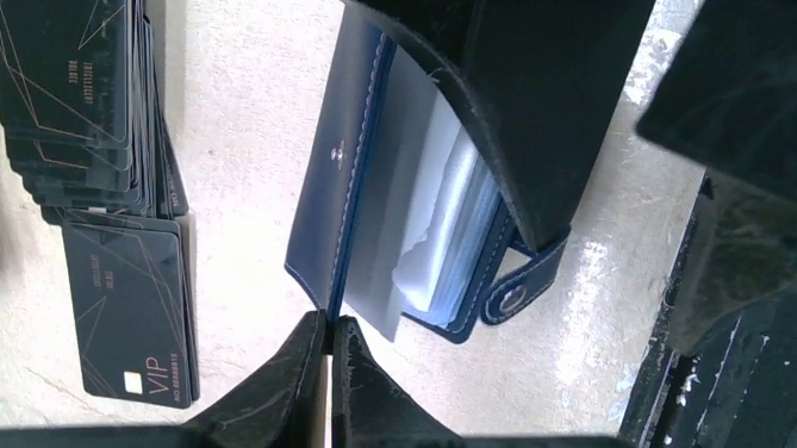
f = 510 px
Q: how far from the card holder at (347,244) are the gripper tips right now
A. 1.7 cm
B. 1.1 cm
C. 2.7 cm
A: C.
